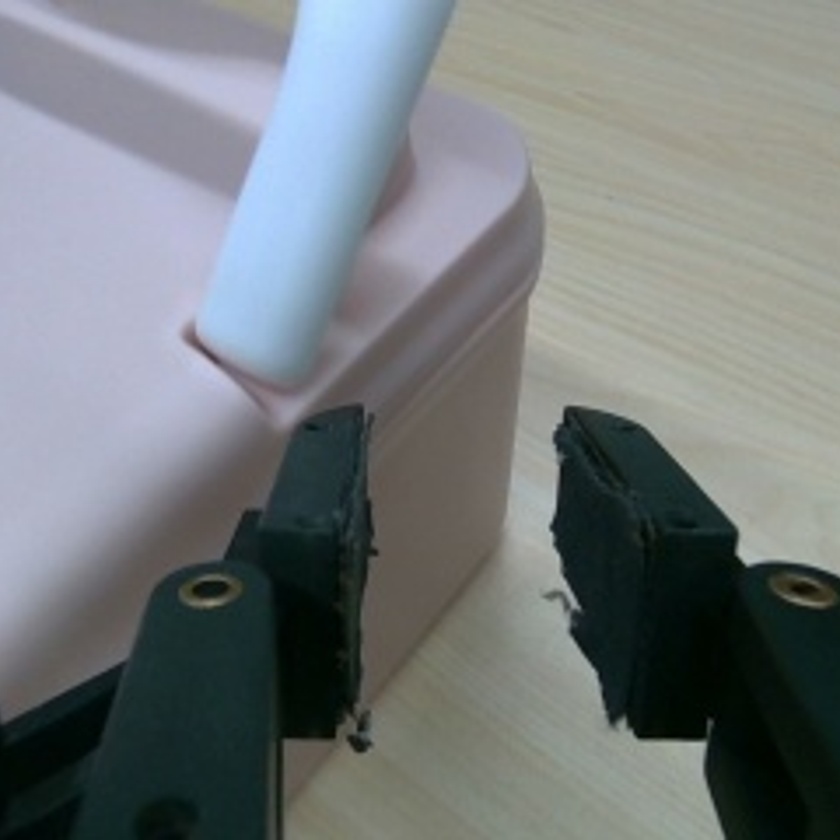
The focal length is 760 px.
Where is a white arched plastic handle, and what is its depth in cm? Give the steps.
Pixel: (365, 43)
Opposite edges: (256, 153), (377, 198)
Span in the image = √((377 − 256)² + (198 − 153)²) = 129 px
Physical span ≈ 1.8 cm
Depth = focal length × physical span / span in the image = 760 × 1.8 / 129 = 10.6 cm
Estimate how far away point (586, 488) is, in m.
0.090
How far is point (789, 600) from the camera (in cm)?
6.9
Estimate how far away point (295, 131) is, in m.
0.103
